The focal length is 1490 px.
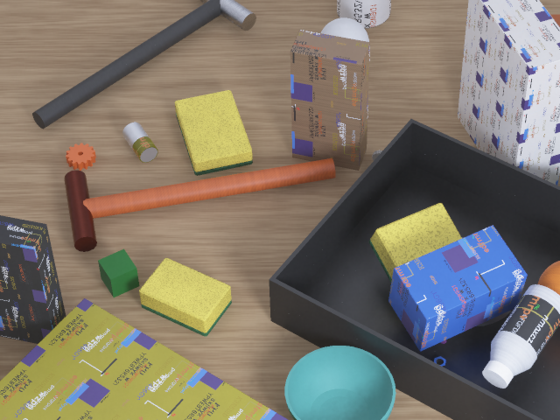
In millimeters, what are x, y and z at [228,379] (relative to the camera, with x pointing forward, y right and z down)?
(1642, -56, 187)

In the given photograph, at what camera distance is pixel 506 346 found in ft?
5.15

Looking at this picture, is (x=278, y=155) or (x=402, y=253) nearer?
(x=402, y=253)

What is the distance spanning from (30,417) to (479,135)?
0.67 meters

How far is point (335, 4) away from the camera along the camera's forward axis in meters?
2.06

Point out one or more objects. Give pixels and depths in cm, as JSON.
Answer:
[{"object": "box", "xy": [456, 287], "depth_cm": 159.5}, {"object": "sponge", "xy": [185, 297], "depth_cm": 167.9}]

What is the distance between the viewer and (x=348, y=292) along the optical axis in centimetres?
171.6

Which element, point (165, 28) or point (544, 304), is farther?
point (165, 28)

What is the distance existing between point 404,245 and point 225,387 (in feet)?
0.88

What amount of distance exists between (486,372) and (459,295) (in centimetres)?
8.6

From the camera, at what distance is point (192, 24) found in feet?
6.57

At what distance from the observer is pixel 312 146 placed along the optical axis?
183.7 cm

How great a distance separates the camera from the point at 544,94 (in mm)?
1686

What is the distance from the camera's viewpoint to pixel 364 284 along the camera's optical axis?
5.652 ft

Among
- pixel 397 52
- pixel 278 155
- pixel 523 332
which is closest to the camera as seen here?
pixel 523 332

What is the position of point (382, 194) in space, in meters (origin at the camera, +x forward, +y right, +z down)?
(1.814, 0.125, -0.019)

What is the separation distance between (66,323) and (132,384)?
11.3 cm

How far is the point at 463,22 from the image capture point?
2.02 meters
